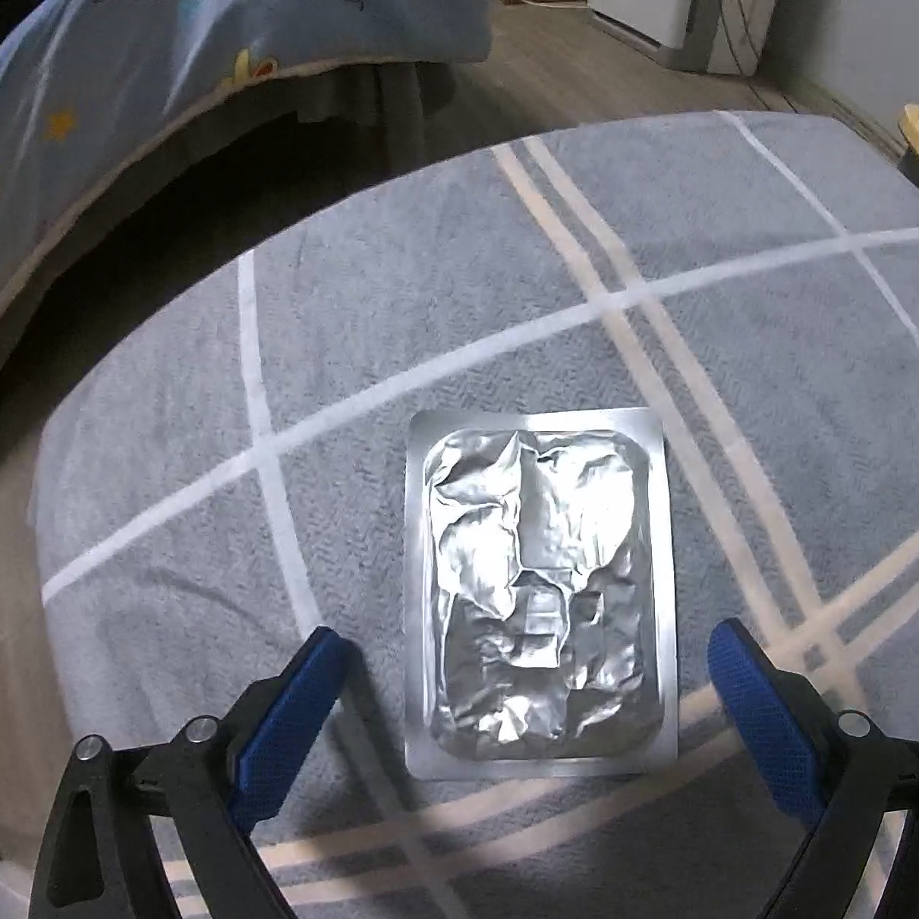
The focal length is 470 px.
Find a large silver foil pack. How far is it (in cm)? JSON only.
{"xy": [538, 522], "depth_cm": 11.3}
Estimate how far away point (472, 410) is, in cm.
13.0
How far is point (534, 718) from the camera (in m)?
0.105
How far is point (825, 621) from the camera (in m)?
0.113
